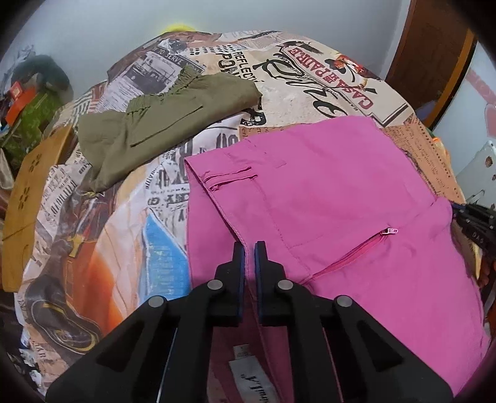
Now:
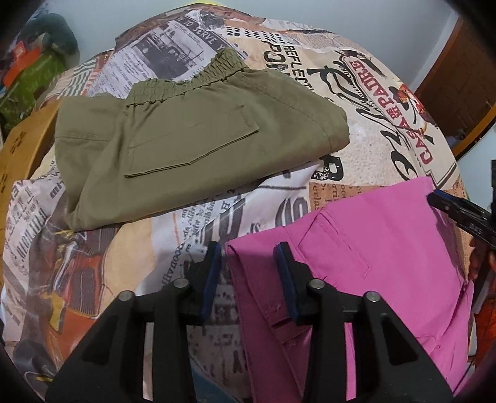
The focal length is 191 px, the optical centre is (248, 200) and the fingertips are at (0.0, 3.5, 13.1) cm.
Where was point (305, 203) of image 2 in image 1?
[236, 138]
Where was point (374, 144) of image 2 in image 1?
[295, 99]
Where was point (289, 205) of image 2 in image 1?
[225, 138]
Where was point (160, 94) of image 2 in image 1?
[148, 103]
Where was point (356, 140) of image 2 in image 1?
[280, 100]
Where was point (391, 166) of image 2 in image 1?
[313, 110]
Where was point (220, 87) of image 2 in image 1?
[184, 91]
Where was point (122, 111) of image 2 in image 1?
[124, 118]
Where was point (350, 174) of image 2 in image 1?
[273, 120]
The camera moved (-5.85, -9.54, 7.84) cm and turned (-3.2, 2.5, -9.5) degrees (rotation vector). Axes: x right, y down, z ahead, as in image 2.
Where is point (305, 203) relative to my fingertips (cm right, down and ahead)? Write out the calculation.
Same point in image 1: (236, 138)
Lens distortion: small
Corrected for the turn = (236, 138) rotated by (3.2, -2.5, 9.5) degrees = (239, 124)
Shift in y = 124 - 203 = -79 px
Pixels from centre = 124 - 200 = -76 px
Depth = (focal length · move down - pixels from centre · move ahead) / shift = (191 · (-9.54) - (-76) · 7.84) / (-79) = (-1822.14 - (-595.84)) / (-79) = -1226.3 / (-79) = 15.5 cm
Right of the camera = (x - centre x) · depth / focal length = (305 - 248) · 15.5 / 191 = 4.6 cm
Down from the camera = (y - centre y) · depth / focal length = (203 - 200) · 15.5 / 191 = 0.2 cm
From the fingertips = (right, down, depth) - fingertips = (4.6, 0.2, 15.5) - (0.0, 3.5, 13.1) = (4.6, -3.3, 2.4) cm
Would the fingertips close on that exact spot? no
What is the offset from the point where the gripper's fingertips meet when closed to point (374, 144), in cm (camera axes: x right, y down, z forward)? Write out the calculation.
Same point in image 1: (295, 99)
Lens distortion: too large to triangulate
Estimated depth ≈ 18.5 cm
Right of the camera ≈ 15.0 cm
Down from the camera ≈ -6.7 cm
From the fingertips = (right, down, depth) - fingertips = (15.0, -6.7, 18.5) - (0.0, 3.5, 13.1) = (15.0, -10.2, 5.4) cm
Would the fingertips close on that exact spot? no
